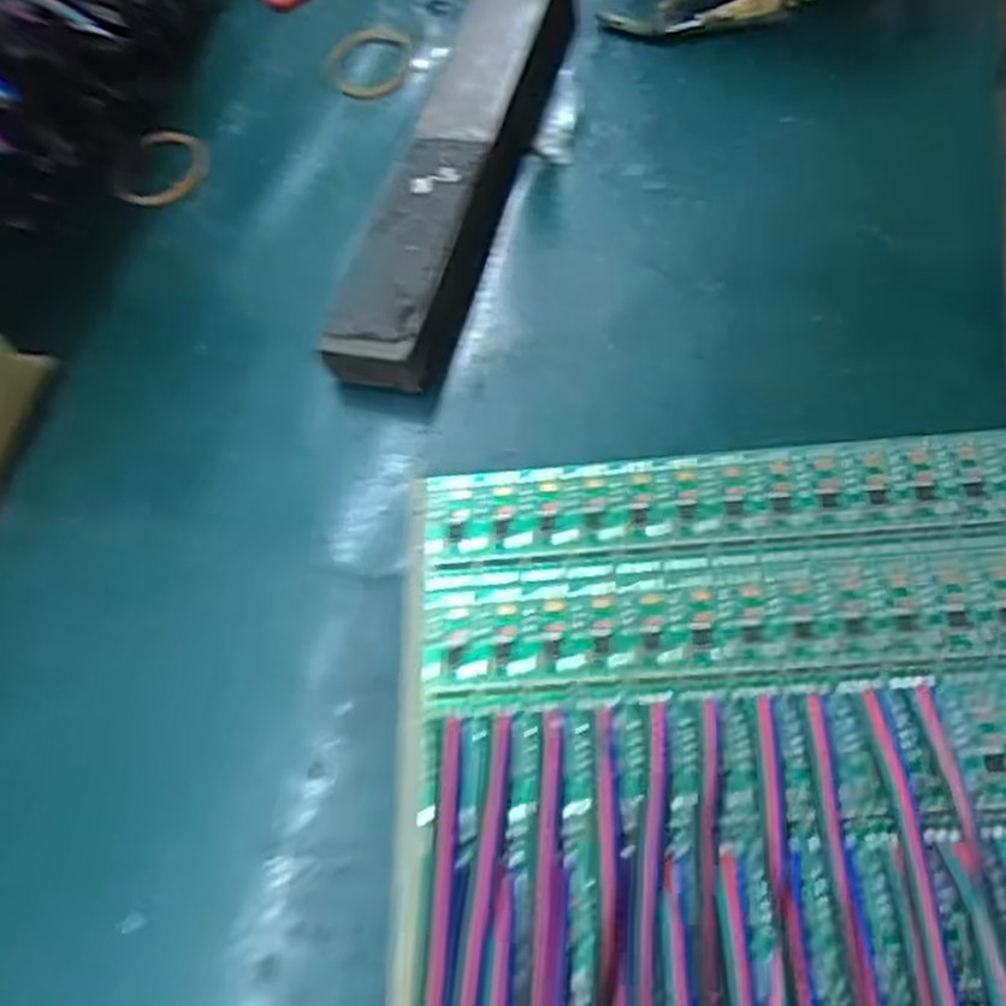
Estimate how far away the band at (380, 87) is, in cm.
35.6
